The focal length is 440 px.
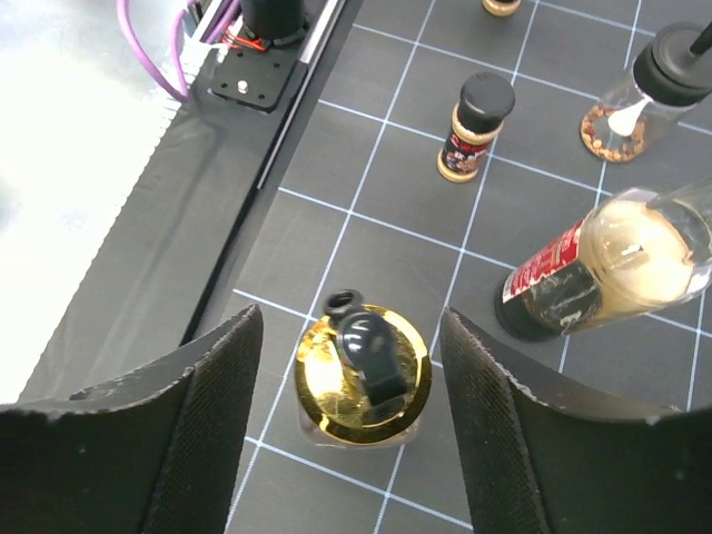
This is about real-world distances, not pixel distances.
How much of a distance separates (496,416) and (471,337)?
0.088ft

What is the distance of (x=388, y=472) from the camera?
342mm

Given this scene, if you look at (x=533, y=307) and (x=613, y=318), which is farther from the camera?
(x=533, y=307)

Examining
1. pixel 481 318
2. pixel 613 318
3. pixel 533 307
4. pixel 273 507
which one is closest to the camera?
pixel 613 318

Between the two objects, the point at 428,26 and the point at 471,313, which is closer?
the point at 471,313

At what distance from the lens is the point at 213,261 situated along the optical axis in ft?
1.27

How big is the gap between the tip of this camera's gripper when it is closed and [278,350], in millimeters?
234

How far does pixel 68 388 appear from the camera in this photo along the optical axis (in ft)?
1.16

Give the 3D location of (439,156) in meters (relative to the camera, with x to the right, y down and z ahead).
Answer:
(0.078, -0.104, 0.412)

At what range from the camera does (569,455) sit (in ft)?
0.20

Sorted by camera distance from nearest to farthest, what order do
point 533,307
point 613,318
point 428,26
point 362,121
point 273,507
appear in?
1. point 613,318
2. point 533,307
3. point 273,507
4. point 362,121
5. point 428,26

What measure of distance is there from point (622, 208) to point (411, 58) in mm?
313

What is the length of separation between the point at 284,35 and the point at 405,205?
211 mm

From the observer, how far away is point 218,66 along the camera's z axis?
440mm

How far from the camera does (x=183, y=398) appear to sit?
8.2 cm

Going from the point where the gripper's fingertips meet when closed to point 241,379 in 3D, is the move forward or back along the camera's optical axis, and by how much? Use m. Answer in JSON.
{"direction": "back", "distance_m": 0.026}

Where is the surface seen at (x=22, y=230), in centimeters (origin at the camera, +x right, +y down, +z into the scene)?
(-30.6, -3.3, 39.3)

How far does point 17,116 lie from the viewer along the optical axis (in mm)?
427

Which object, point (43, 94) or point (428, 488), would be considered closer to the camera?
point (428, 488)

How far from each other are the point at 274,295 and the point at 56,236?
0.682ft

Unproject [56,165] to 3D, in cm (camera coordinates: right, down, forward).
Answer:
(-28.8, -9.7, 41.2)

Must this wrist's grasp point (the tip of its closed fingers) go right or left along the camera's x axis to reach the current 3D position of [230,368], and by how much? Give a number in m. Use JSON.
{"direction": "left", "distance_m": 0.030}

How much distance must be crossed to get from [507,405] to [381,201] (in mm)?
335

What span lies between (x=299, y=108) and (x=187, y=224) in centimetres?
16.1

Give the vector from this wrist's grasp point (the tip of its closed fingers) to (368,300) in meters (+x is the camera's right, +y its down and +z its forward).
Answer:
(0.012, 0.012, 0.233)

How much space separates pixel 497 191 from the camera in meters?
0.41

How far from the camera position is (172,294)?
1.241ft
